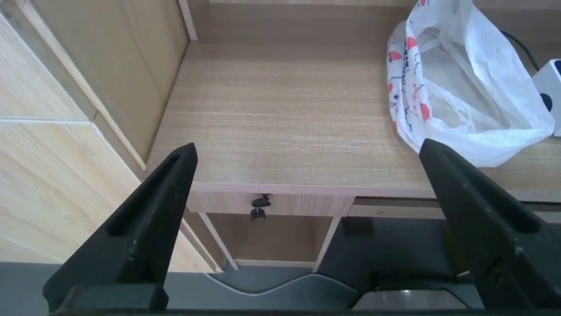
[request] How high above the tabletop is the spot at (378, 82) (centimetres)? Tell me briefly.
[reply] Measured up from the tabletop, the spot at (378, 82) is at 0.0 centimeters.
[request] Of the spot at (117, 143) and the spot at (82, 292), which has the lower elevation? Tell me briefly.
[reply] Of the spot at (117, 143) and the spot at (82, 292), the spot at (117, 143) is lower.
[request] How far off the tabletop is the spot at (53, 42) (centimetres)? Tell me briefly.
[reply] Measured up from the tabletop, the spot at (53, 42) is at 19.3 centimeters.
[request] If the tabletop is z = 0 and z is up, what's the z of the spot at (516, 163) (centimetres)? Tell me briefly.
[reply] Relative to the tabletop, the height of the spot at (516, 163) is 0.0 centimeters.
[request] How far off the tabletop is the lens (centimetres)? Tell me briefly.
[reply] The camera is 34.9 centimeters above the tabletop.
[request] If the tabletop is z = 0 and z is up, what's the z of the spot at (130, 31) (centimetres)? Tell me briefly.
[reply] Measured up from the tabletop, the spot at (130, 31) is at 12.8 centimeters.
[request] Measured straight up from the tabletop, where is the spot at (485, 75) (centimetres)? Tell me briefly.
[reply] Measured up from the tabletop, the spot at (485, 75) is at 4.7 centimeters.
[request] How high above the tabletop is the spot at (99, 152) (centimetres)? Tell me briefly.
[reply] Relative to the tabletop, the height of the spot at (99, 152) is 5.1 centimeters.
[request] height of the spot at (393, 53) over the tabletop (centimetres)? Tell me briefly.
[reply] The spot at (393, 53) is 3.8 centimeters above the tabletop.
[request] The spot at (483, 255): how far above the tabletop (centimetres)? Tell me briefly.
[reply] The spot at (483, 255) is 26.1 centimeters above the tabletop.
